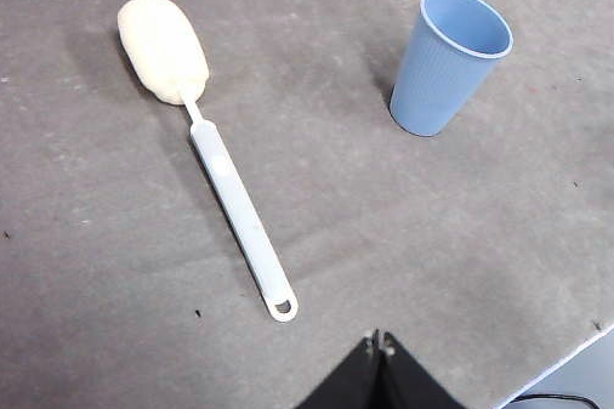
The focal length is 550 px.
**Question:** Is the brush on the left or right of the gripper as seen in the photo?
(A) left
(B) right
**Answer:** (A)

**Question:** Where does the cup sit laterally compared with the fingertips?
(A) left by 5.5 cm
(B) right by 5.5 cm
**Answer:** (B)

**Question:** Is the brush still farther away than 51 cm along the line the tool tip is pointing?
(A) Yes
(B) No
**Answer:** (B)

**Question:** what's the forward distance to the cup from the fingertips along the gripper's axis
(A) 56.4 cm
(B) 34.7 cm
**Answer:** (B)

